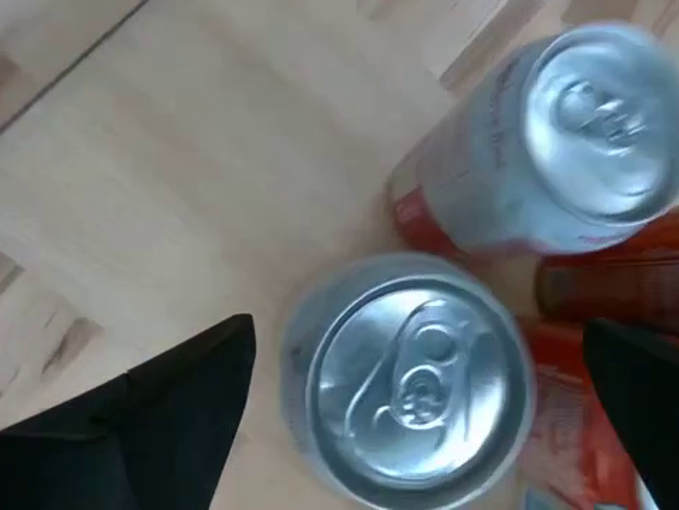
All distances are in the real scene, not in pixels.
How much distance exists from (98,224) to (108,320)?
43 millimetres

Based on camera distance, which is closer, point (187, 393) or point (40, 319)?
point (187, 393)

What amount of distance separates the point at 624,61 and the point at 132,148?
19.9cm

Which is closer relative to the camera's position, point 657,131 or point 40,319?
point 657,131

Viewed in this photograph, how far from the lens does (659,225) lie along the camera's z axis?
6.39 inches

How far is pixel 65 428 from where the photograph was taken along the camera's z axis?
2.38 inches

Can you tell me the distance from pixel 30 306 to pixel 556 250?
246mm

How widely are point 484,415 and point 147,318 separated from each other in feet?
0.533

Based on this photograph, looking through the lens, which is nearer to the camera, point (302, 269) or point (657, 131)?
point (657, 131)

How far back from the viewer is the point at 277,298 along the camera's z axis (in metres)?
0.222

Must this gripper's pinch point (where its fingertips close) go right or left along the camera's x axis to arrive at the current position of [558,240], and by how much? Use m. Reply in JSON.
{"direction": "right", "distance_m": 0.040}

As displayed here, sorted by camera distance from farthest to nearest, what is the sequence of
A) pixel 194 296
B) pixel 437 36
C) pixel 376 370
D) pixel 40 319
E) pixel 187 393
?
pixel 437 36
pixel 40 319
pixel 194 296
pixel 376 370
pixel 187 393

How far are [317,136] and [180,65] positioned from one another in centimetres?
7.1

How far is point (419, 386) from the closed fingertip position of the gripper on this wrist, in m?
0.013

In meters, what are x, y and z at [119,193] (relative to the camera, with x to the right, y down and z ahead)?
(-0.098, -0.028, 0.216)

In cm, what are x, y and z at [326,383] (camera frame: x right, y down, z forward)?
(-0.3, 2.9, 10.3)

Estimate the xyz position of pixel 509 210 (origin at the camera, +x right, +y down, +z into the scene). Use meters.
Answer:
(0.048, -0.012, 0.123)

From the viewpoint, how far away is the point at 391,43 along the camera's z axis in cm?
23.6

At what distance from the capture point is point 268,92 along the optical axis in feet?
0.744

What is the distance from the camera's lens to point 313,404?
0.336 ft

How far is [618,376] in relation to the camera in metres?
0.087

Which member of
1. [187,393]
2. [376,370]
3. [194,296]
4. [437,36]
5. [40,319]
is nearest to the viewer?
[187,393]

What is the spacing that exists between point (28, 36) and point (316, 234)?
187 millimetres

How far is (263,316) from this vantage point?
0.221 metres

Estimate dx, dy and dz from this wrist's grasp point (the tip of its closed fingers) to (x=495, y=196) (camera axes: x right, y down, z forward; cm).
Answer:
(2.2, -3.5, 1.7)

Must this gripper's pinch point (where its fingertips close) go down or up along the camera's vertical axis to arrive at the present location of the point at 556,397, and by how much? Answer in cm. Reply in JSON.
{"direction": "down", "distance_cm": 2.7}

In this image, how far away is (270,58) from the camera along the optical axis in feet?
0.748
